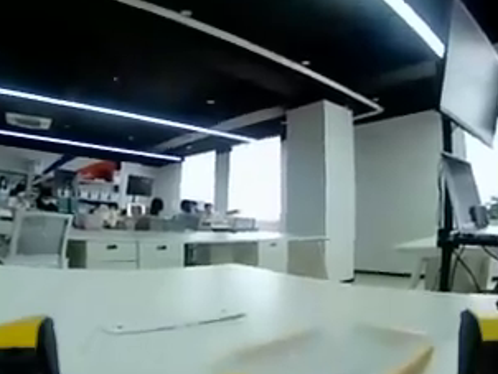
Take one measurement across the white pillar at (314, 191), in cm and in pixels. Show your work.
Physical size ≈ 103.4 cm
Edge pixels: (286, 191), (355, 191)
Size in the image = 355 - 286 = 69 px
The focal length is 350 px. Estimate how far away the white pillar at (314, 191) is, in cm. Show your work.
Depth = focal length · physical size / size in the image = 350 · 103.4 / 69 = 524.5 cm
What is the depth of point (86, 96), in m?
4.726
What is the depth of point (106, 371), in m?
0.347
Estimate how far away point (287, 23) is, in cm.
338.0
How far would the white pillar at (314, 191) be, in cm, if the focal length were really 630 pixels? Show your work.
Depth = focal length · physical size / size in the image = 630 · 103.4 / 69 = 944.1 cm
